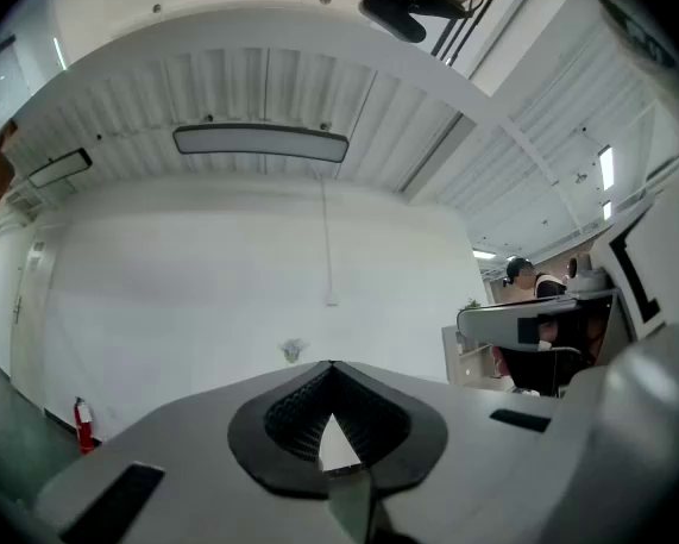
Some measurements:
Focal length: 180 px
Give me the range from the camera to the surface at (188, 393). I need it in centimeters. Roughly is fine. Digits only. 81
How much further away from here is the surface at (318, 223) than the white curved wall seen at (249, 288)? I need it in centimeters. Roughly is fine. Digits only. 36
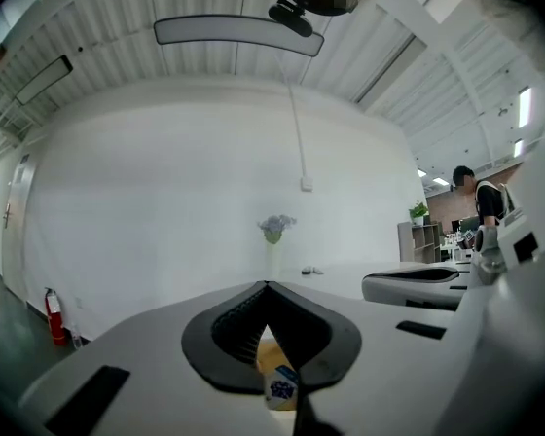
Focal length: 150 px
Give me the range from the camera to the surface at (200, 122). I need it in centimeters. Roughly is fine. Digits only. 94
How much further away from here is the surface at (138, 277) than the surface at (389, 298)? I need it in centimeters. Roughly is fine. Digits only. 58
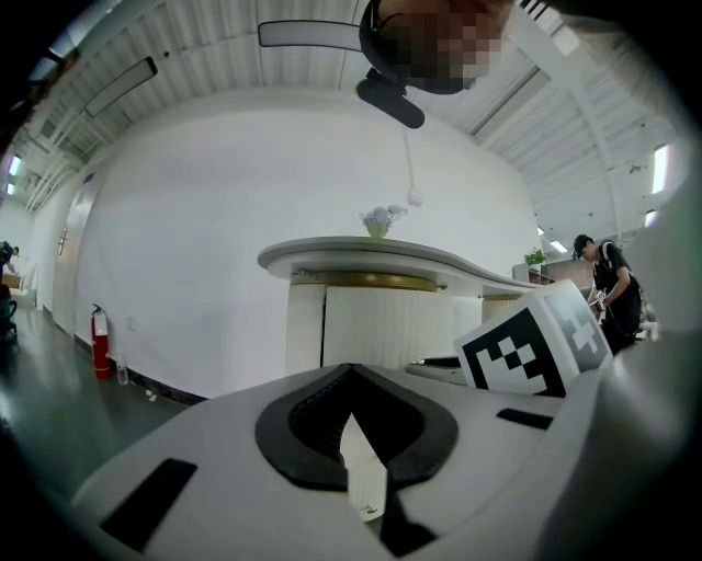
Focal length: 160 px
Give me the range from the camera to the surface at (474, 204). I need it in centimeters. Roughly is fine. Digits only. 108
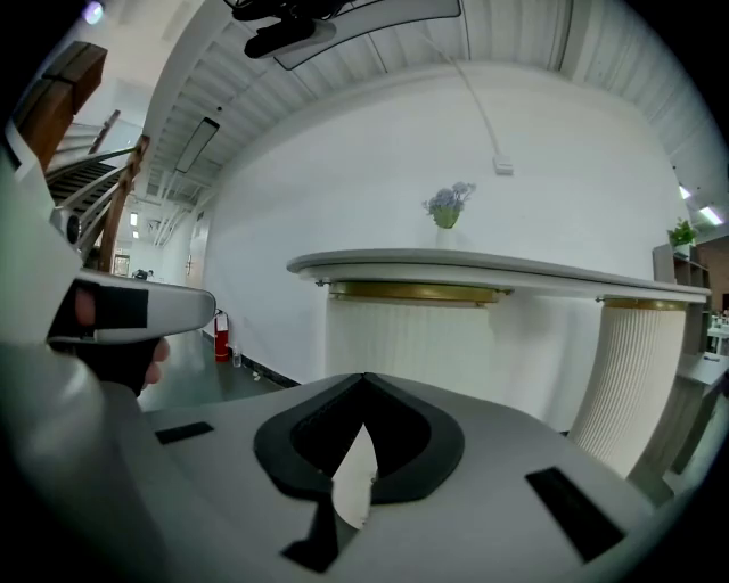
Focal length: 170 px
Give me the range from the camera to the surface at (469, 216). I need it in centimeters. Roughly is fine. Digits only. 66
